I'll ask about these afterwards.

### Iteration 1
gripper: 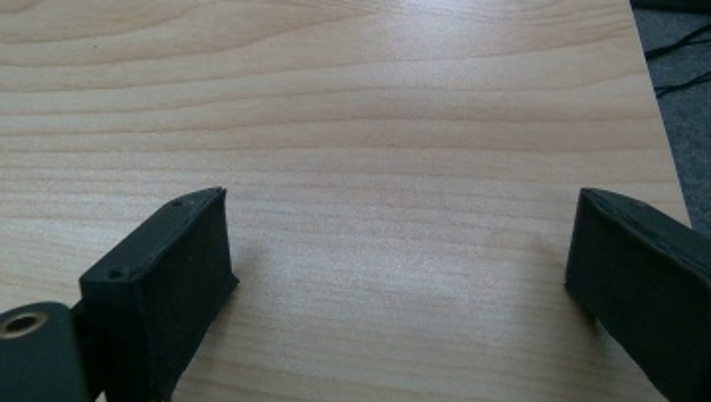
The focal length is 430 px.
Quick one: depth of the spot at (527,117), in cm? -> 12.4 cm
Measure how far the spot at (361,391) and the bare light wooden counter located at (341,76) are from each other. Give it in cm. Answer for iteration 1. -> 8.8 cm

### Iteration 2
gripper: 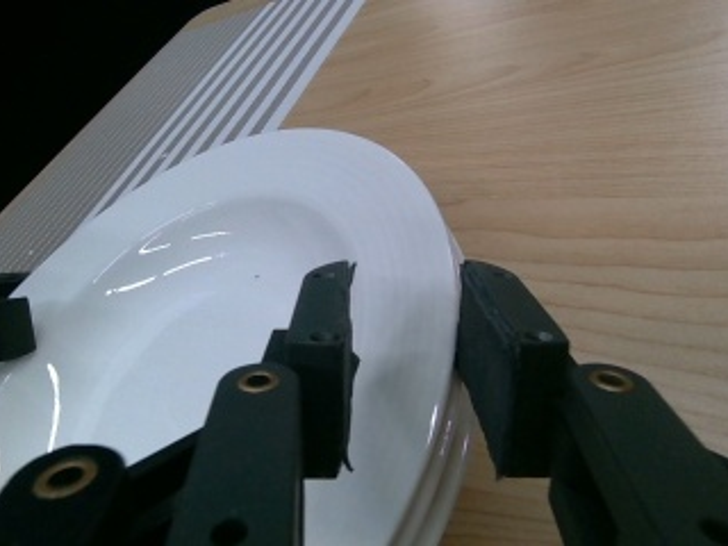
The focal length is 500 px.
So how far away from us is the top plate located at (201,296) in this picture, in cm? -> 20.2 cm
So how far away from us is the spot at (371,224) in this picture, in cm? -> 14.0 cm
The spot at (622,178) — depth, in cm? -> 18.0 cm
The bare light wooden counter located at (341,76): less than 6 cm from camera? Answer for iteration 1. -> no
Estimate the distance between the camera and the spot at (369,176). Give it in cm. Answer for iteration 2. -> 15.9 cm
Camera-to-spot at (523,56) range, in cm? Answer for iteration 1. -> 13.5 cm
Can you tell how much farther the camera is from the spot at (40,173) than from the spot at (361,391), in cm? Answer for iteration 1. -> 2.5 cm
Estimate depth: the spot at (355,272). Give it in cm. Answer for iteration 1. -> 10.5 cm
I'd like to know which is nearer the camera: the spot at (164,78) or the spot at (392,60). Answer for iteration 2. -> the spot at (392,60)
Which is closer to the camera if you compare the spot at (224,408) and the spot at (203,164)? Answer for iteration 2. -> the spot at (224,408)
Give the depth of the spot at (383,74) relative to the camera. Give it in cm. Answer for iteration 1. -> 13.2 cm
